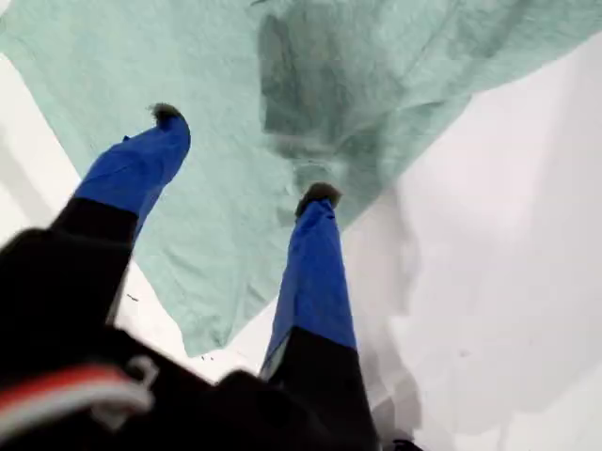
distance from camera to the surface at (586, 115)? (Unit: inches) 8.8 in
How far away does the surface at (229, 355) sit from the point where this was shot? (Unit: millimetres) 382 mm
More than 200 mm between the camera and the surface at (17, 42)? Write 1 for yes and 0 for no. 1
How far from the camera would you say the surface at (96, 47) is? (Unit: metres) 0.292 m
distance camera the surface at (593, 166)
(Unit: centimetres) 23.4 cm
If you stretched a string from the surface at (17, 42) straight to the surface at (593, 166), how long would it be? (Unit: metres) 0.355 m
